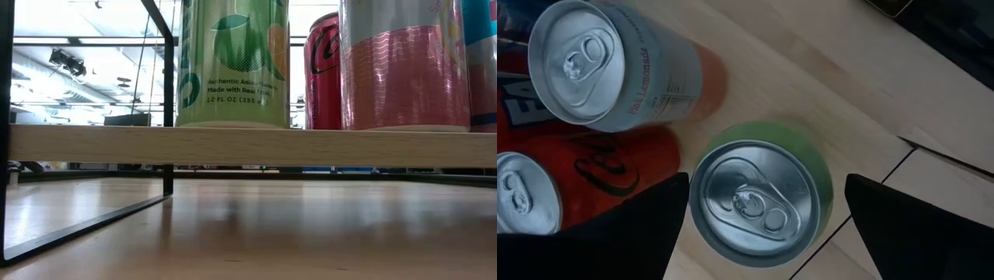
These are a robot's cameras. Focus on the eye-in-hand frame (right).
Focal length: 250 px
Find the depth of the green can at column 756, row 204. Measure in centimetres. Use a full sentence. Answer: The green can at column 756, row 204 appears at a camera distance of 10.1 cm.
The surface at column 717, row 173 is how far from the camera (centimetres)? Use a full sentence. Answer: The depth of the surface at column 717, row 173 is 10.4 cm.
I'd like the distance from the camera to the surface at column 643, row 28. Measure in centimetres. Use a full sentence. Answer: Along the camera's viewing axis, the surface at column 643, row 28 is 12.1 cm out.
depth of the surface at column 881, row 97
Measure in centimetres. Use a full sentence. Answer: The image puts the surface at column 881, row 97 at a depth of 23.1 cm.
